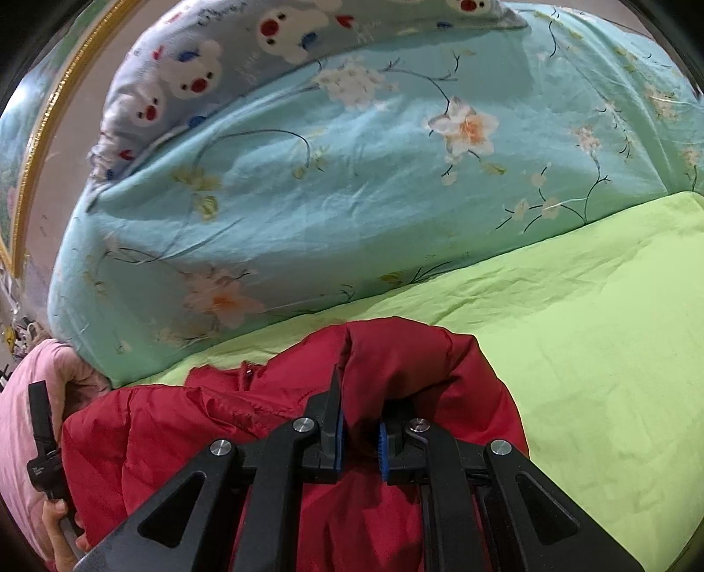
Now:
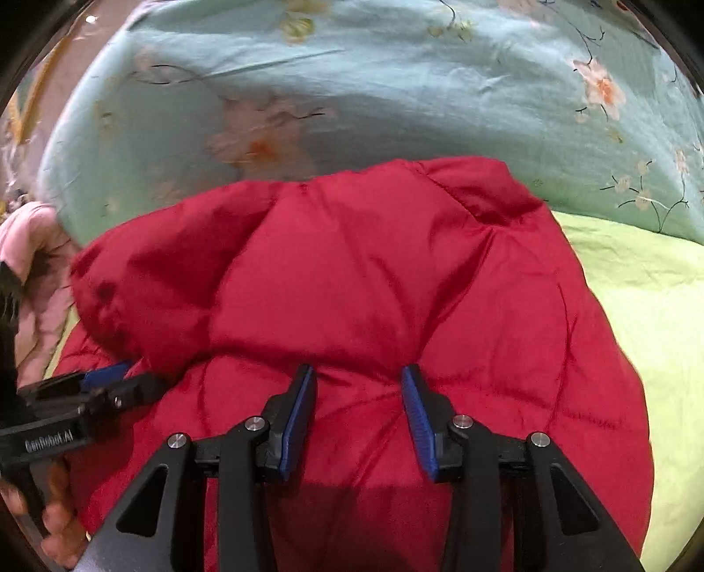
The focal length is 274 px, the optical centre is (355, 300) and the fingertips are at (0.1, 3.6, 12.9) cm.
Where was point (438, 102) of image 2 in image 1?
[321, 236]
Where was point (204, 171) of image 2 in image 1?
[189, 319]
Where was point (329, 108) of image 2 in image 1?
[251, 268]
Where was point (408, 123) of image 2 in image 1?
[307, 261]
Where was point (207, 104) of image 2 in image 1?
[172, 277]
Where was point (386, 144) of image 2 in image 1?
[300, 278]
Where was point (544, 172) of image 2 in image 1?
[432, 245]
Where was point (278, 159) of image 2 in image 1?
[237, 304]
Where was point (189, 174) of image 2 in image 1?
[179, 322]
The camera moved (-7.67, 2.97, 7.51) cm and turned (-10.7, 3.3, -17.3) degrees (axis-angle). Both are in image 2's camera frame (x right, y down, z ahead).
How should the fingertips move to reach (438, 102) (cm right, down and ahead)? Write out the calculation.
Same point in image 1: (321, 236)
Lens distortion: too large to triangulate
Estimated depth ≈ 14.8 cm
Right of the camera ≈ 5.8 cm
Down from the camera ≈ -13.9 cm
From the fingertips = (right, down, depth) − fingertips = (5.8, -13.9, 14.8) − (0.1, 3.6, 12.9) = (5.7, -17.5, 1.9) cm
Is that point where the fingertips would close? no
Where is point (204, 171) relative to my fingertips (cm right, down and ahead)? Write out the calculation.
Same point in image 1: (189, 319)
Lens distortion: too large to triangulate
Estimated depth ≈ 22.3 cm
Right of the camera ≈ -15.2 cm
Down from the camera ≈ -13.0 cm
From the fingertips = (right, down, depth) − fingertips = (-15.2, -13.0, 22.3) − (0.1, 3.6, 12.9) = (-15.3, -16.6, 9.4) cm
Is that point where the fingertips would close? no
